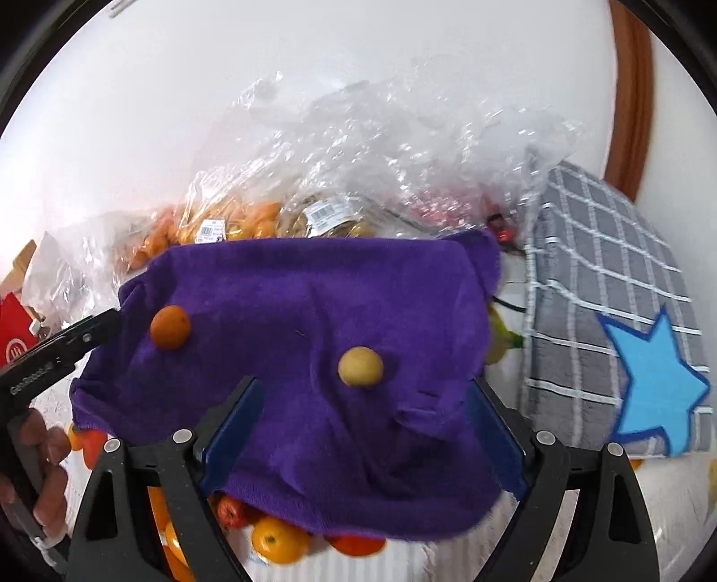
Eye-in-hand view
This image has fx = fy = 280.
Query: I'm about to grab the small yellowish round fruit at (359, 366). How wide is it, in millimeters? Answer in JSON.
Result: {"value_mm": 28}
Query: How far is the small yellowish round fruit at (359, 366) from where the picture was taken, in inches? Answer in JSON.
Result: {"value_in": 6.4}
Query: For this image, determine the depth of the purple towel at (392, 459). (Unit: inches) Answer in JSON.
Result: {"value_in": 5.4}
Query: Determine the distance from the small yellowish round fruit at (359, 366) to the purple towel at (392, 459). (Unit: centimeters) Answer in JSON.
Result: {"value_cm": 5.9}
